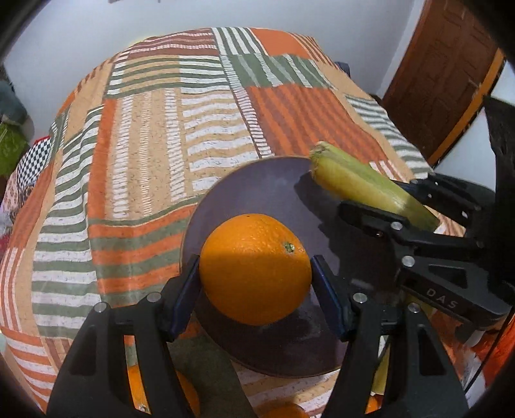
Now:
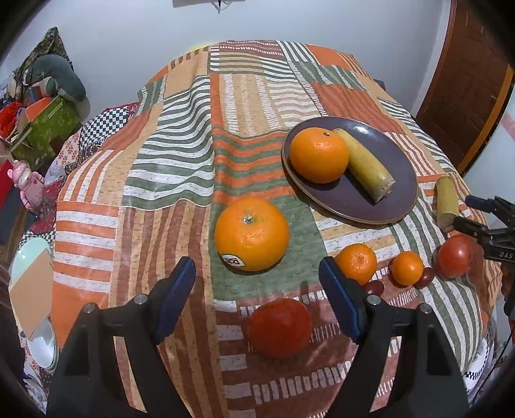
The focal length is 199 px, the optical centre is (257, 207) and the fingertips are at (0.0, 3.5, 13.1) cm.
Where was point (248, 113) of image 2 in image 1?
[145, 168]
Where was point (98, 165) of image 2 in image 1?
[8, 280]
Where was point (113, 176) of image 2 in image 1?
[21, 301]
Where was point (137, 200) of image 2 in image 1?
[49, 329]
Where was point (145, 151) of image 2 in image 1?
[39, 255]
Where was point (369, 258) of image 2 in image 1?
out of view
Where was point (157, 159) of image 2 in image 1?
[50, 272]
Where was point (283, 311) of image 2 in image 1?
out of view
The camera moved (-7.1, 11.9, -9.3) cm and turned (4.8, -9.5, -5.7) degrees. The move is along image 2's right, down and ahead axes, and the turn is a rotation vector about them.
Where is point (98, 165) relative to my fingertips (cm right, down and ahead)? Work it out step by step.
Same point in image 1: (8, 280)
Lens distortion: too large to triangulate
Depth ~ 19.5 cm
Right of the camera ~ -21.1 cm
Down from the camera ~ -5.7 cm
Offset = (right, down, depth) - fingertips = (-21.1, -5.7, 19.5) - (0.0, 3.5, 13.1) = (-21.1, -9.2, 6.4) cm
Is that point where the fingertips would close? no
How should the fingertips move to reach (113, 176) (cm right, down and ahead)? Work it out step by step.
Same point in image 1: (21, 301)
Lens distortion: too large to triangulate
Depth ~ 19.3 cm
Right of the camera ~ -17.7 cm
Down from the camera ~ -3.8 cm
Offset = (right, down, depth) - fingertips = (-17.7, -3.8, 19.3) - (0.0, 3.5, 13.1) = (-17.7, -7.3, 6.2) cm
Is that point where the fingertips would close? no
